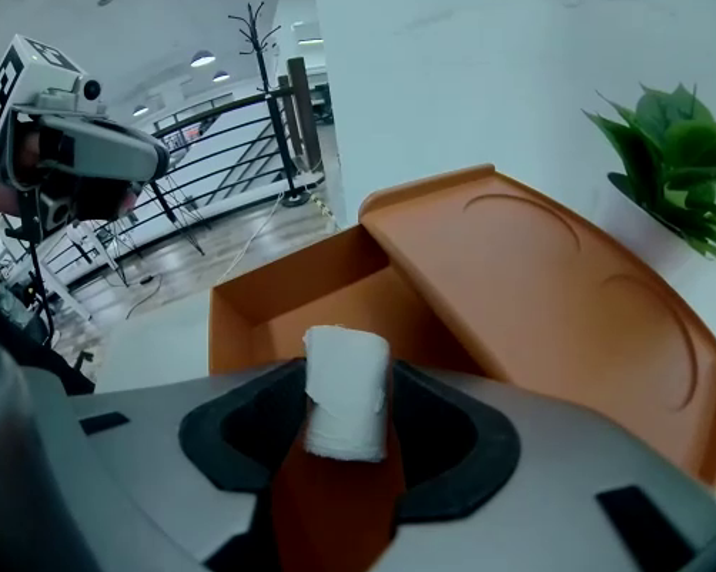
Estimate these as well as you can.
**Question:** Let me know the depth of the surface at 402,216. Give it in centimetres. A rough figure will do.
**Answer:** 14 centimetres

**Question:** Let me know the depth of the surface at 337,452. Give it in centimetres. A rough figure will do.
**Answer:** 9 centimetres

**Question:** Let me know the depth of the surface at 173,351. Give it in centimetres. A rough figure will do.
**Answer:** 16 centimetres

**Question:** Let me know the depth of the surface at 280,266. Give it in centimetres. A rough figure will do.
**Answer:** 14 centimetres

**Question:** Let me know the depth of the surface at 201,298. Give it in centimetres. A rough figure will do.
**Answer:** 20 centimetres

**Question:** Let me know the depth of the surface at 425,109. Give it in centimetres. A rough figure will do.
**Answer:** 36 centimetres

